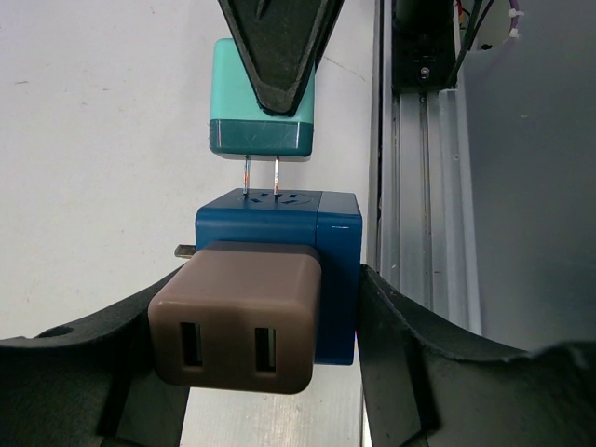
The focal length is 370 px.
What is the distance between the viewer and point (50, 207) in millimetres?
462

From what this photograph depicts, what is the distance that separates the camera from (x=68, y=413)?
6.1cm

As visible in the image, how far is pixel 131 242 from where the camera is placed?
42.0 cm

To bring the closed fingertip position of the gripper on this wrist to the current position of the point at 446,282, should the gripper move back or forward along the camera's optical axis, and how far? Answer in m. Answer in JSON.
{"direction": "forward", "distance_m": 0.188}

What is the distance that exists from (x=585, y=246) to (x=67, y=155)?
0.601 m

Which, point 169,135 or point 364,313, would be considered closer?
point 364,313

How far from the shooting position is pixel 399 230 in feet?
1.191

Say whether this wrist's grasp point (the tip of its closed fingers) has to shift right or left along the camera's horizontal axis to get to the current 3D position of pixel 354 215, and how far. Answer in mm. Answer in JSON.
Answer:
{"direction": "right", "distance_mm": 26}

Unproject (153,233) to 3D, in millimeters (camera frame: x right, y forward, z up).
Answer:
(-165, 419, -9)

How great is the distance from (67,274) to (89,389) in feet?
1.411

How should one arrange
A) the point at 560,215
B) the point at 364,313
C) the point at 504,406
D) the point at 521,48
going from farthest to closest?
the point at 521,48 → the point at 560,215 → the point at 364,313 → the point at 504,406

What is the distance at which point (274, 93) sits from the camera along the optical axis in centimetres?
13.7

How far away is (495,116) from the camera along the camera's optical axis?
1.250 ft

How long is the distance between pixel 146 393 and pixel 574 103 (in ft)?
1.500

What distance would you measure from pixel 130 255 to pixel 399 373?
15.56 inches

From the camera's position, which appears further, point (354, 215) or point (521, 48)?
point (521, 48)

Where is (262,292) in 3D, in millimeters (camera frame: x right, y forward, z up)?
(-8, 88, -16)

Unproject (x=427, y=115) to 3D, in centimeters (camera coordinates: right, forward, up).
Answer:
(14.4, 39.9, 12.2)

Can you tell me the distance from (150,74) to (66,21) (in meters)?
0.222

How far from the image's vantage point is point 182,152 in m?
0.450

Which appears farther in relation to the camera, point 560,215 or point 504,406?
point 560,215

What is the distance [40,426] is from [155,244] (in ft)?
1.237

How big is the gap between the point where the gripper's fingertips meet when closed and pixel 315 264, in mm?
42

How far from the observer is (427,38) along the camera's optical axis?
41.4cm

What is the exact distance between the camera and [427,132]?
392mm

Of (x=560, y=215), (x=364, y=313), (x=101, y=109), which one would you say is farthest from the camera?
(x=101, y=109)

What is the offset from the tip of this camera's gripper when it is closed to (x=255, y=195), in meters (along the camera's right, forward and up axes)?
(-0.012, 0.010, 0.031)
